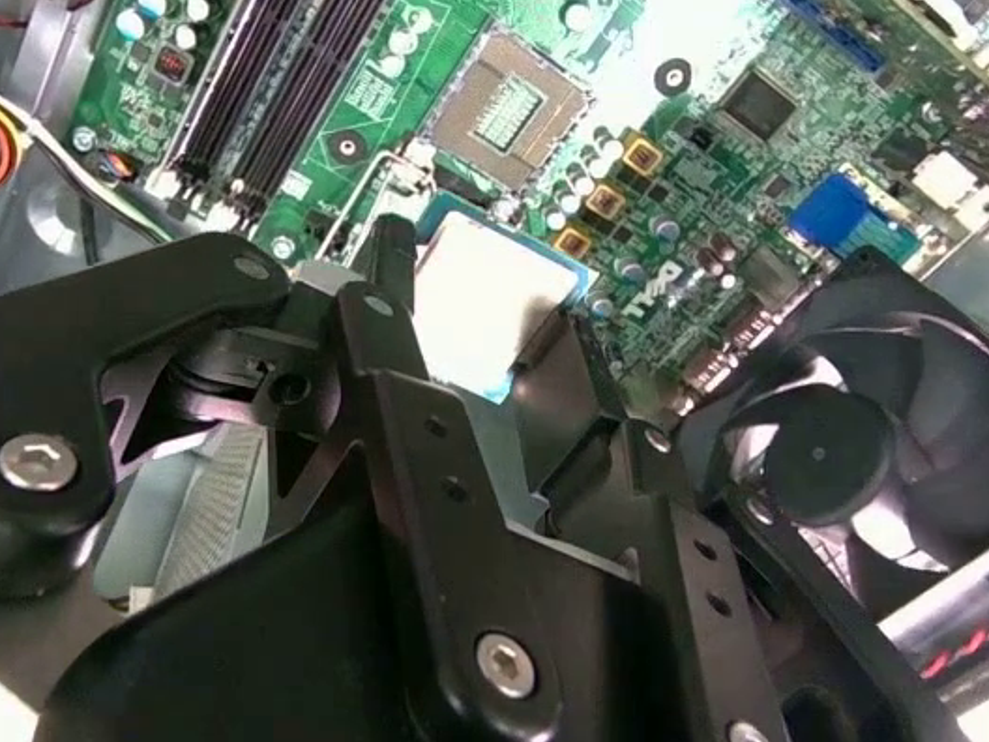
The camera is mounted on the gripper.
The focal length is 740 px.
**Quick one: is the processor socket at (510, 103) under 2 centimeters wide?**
Nope.

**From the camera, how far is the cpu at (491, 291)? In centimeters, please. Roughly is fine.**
15 centimeters.

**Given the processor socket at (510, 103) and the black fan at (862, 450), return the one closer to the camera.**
The black fan.

